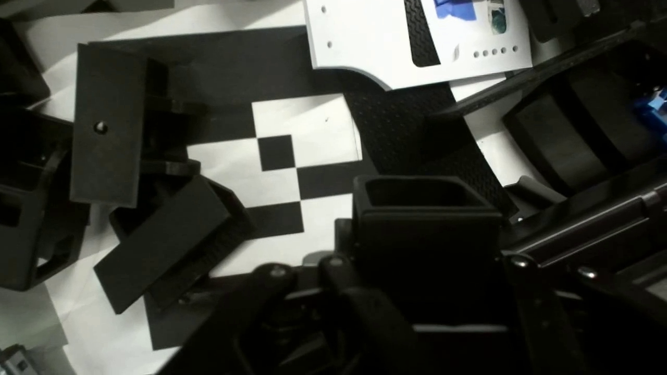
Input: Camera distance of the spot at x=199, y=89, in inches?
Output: Maybe 8.8 inches.
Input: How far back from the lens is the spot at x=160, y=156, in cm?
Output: About 21.0 centimeters from the camera.
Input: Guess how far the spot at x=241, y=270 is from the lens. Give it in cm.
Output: The depth is 24.1 centimeters.
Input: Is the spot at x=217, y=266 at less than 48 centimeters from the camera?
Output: yes
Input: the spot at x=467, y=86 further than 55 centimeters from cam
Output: no
